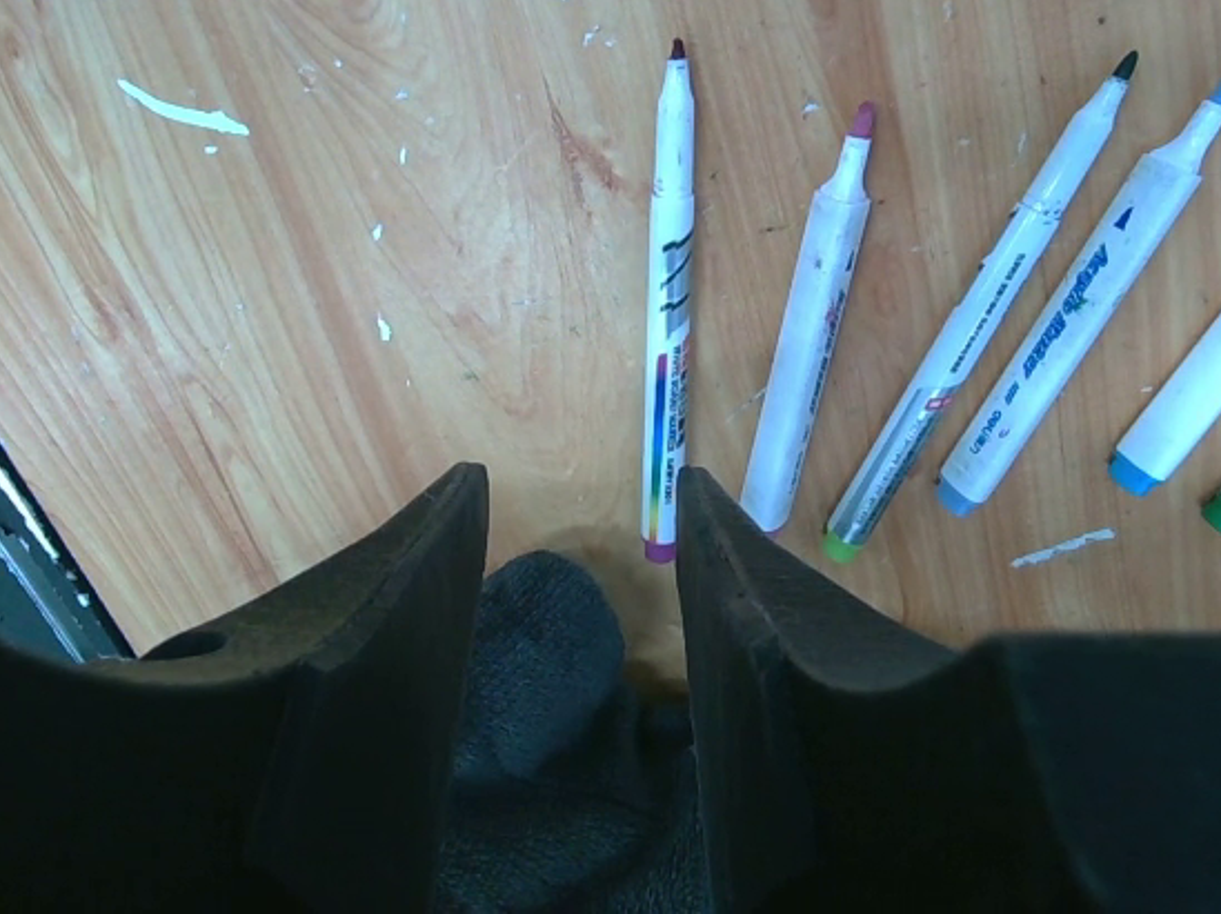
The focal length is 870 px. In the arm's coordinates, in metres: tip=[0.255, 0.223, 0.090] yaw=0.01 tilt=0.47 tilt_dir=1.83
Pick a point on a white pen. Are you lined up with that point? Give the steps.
White pen: pixel (1164, 181)
Where the gripper would land: (628, 332)
Offset right in the picture ≈ 0.112 m
Offset up in the picture ≈ 0.044 m
Picture right, in the arm's axes = (cos(yaw), sin(yaw)) = (cos(0.01), sin(0.01)) = (1.000, 0.010)
Picture up, in the arm's axes = (-sin(yaw), cos(yaw)) = (-0.010, 1.000)
Move = offset right × picture right + offset up × picture up = 0.112 × (1.000, 0.010) + 0.044 × (-0.010, 1.000) = (0.112, 0.045) m
New position = tip + move = (0.255, 0.223) + (0.112, 0.045) = (0.367, 0.268) m
Distance to move = √(0.112² + 0.045²) = 0.121 m
Lined up (within 0.02 m)? 0.121 ≥ 0.02, so no
